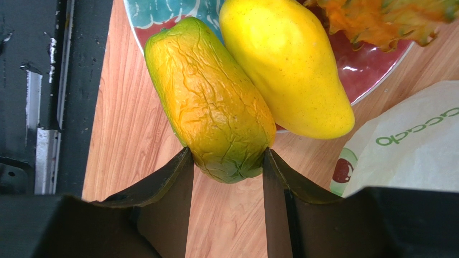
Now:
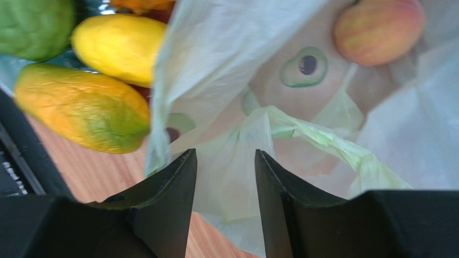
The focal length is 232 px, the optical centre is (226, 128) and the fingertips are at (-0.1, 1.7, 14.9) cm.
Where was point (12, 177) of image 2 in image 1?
[50, 58]
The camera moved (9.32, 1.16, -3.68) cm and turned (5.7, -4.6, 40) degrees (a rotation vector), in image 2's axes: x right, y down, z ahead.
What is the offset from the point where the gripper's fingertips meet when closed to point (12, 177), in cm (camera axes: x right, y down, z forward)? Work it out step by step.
Same point in image 1: (50, 58)
Lens distortion: small
With the camera's turn undone = (50, 58) rotated by (-5.7, 4.6, -40) degrees = (80, 199)
Parallax in x = 80 - 12 = 68 px
Pixels from centre = 80 - 226 = -146 px
Depth = (focal length × move right - pixels from centre × move ahead) / parallax = (232 × 9.32 - (-146) × (-3.68)) / 68 = (2162.24 - 537.28) / 68 = 1624.96 / 68 = 23.9 cm
Right of the camera ≈ -22.4 cm
Down from the camera ≈ 5.1 cm
Offset = (right, down, depth) - fingertips = (-22.4, 5.1, 23.9) - (-0.1, 1.7, 14.9) = (-22.3, 3.4, 9.0) cm
Is that point where the fingertips would close? no
